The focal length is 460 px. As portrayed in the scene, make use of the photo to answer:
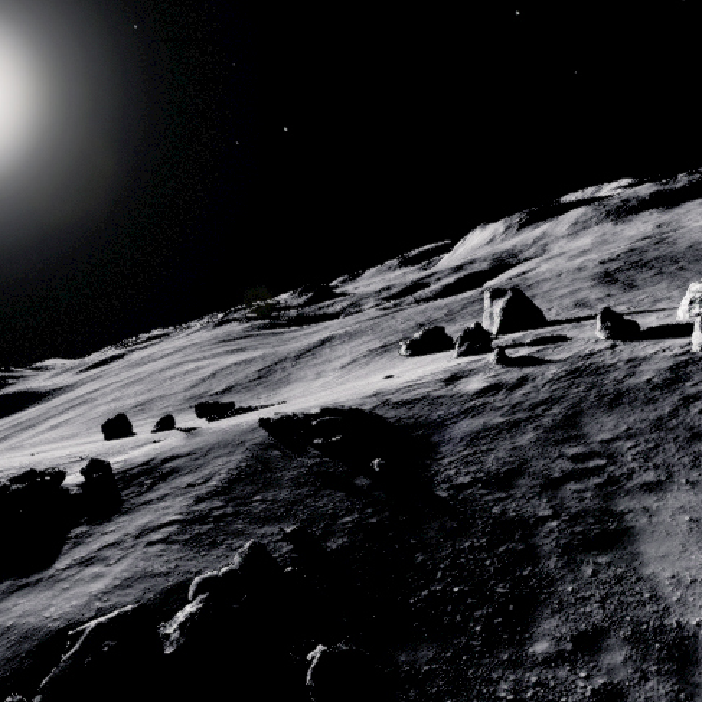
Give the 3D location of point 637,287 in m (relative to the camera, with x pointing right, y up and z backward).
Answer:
(31.99, 7.01, -52.50)

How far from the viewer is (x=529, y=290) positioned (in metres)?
68.8

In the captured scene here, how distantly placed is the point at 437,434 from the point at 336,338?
64991 millimetres

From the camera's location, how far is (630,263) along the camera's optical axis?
2635 inches

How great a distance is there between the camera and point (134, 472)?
51.3 feet

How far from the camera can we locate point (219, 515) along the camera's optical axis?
11355 millimetres

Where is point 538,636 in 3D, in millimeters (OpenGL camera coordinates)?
(2836, -4347, -7027)

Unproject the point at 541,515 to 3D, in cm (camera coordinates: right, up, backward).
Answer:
(396, -345, -971)

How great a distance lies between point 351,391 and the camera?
24029mm

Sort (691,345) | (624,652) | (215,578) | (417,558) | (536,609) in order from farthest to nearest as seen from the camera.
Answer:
(691,345) → (417,558) → (215,578) → (536,609) → (624,652)

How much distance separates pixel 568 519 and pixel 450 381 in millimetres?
11497

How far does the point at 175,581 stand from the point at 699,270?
6303cm

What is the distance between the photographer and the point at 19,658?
7808 mm

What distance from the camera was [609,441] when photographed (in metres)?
12.1

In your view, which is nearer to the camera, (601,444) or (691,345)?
(601,444)

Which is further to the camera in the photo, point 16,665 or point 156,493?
point 156,493

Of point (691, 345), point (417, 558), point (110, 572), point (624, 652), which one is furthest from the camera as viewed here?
point (691, 345)

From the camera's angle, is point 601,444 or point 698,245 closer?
point 601,444

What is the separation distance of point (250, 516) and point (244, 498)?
1.03 metres

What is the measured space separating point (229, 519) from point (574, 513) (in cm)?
774

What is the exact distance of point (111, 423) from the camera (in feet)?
134

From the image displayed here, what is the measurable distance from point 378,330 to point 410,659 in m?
67.8

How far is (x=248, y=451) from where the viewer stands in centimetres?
1495
